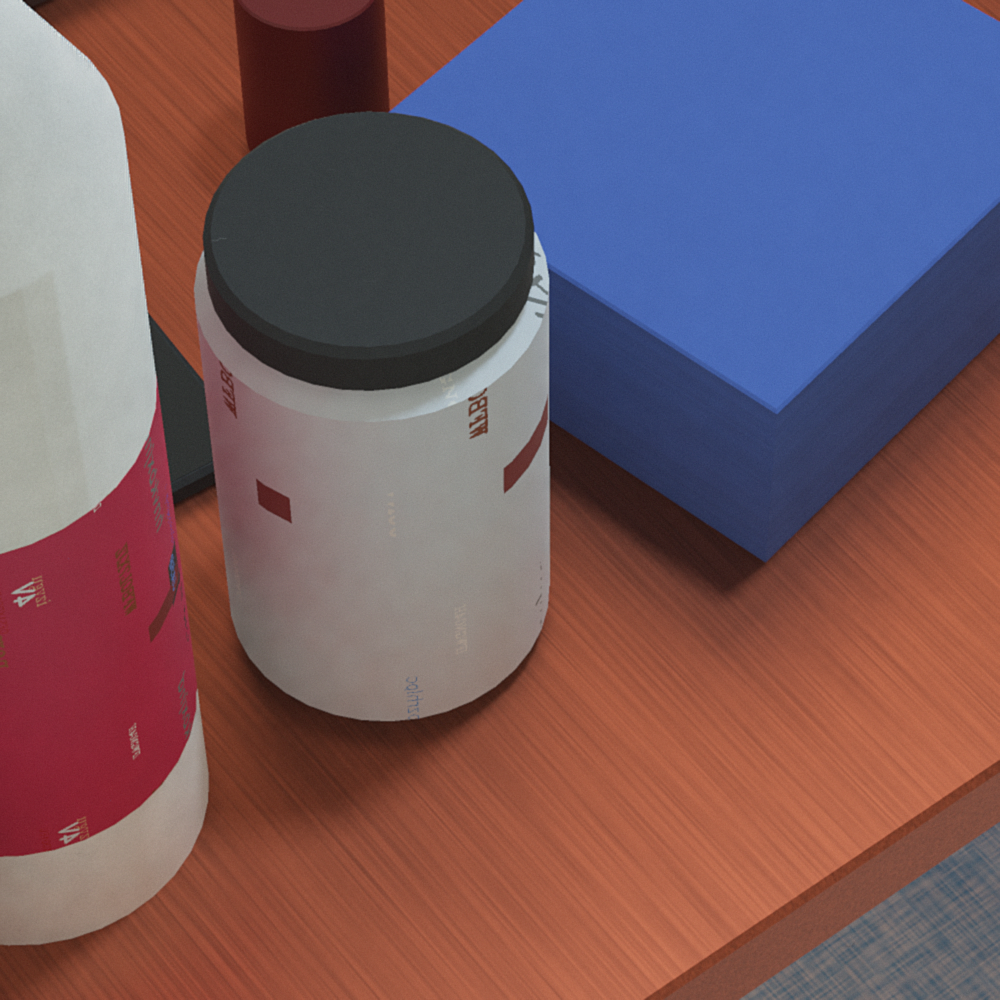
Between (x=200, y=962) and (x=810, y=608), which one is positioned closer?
(x=200, y=962)

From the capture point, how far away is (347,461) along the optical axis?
85.0cm

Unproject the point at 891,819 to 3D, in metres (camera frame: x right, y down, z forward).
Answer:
(0.097, 0.079, 0.920)

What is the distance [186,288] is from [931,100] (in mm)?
212

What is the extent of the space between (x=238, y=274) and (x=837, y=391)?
0.180 m

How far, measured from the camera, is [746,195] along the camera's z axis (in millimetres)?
963

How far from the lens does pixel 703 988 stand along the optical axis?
2.961 ft

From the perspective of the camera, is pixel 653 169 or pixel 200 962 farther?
pixel 653 169

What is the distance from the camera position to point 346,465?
0.851 meters

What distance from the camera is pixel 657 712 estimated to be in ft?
3.085

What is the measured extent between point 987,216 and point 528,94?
126 mm

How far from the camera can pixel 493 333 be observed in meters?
0.839

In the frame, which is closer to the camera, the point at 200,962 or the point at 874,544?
the point at 200,962

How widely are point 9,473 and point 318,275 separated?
4.25 inches

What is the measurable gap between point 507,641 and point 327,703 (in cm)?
4.8

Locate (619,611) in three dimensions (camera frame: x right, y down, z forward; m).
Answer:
(0.031, 0.029, 0.960)

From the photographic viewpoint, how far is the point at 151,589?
829mm

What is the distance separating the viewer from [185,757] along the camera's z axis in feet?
2.921

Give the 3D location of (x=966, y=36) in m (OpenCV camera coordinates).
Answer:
(0.125, -0.125, 0.998)

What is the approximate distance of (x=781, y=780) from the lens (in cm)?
92.7

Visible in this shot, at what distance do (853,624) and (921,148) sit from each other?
4.99 inches
